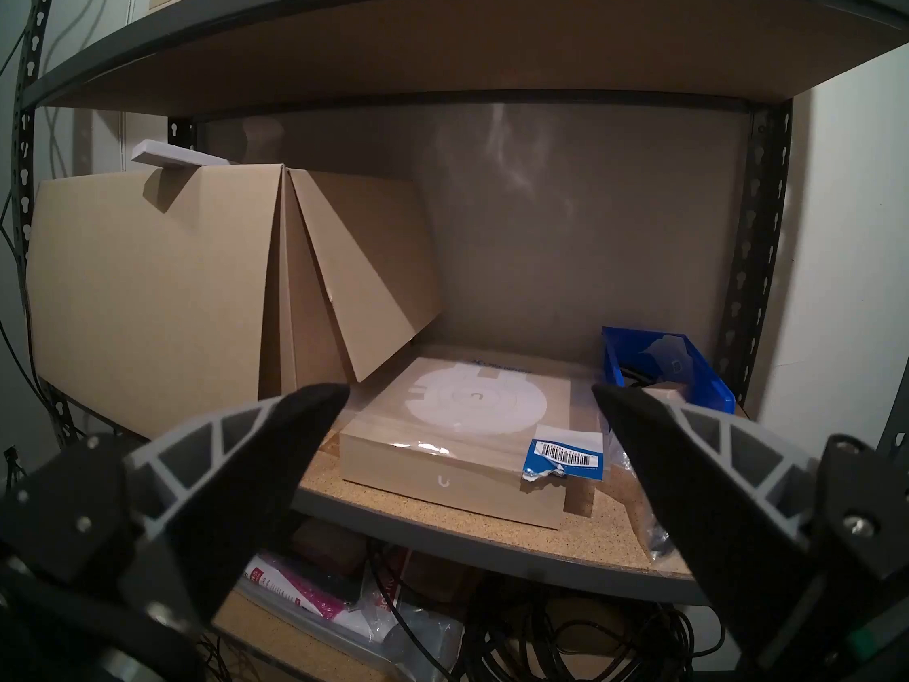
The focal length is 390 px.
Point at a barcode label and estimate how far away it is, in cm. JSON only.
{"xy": [559, 454], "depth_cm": 27.7}
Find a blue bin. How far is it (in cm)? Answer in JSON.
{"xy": [653, 354], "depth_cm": 46.5}
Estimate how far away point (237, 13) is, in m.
0.227
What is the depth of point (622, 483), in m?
0.293
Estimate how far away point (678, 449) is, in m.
0.077
